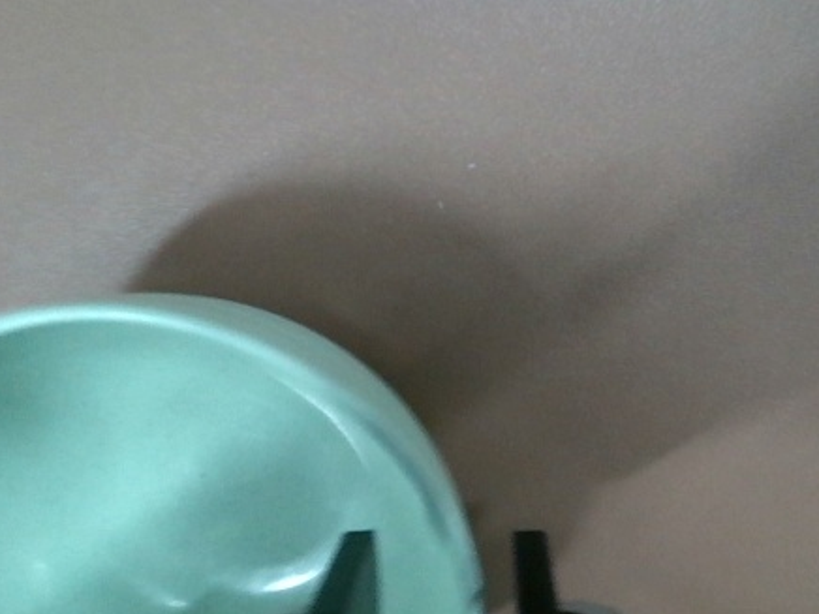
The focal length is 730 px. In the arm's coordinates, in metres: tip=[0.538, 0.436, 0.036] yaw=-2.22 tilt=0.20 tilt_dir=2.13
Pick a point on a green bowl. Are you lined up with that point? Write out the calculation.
Green bowl: at (113, 485)
Where the gripper would land: (445, 562)
Offset right in the picture ≈ -0.091 m
Offset up in the picture ≈ 0.004 m
Picture right, in the arm's axes = (cos(yaw), sin(yaw)) = (cos(-2.22), sin(-2.22)) = (-0.605, -0.797)
Picture up, in the arm's axes = (-sin(yaw), cos(yaw)) = (0.797, -0.605)
Move = offset right * picture right + offset up * picture up = -0.091 * (-0.605, -0.797) + 0.004 * (0.797, -0.605) = (0.058, 0.070) m
Target = tip + move = (0.538, 0.436) + (0.058, 0.070) = (0.596, 0.506) m
Distance to move = sqrt(0.058^2 + 0.070^2) = 0.091 m
Lined up (within 0.02 m)? 0.091 >= 0.02, so no
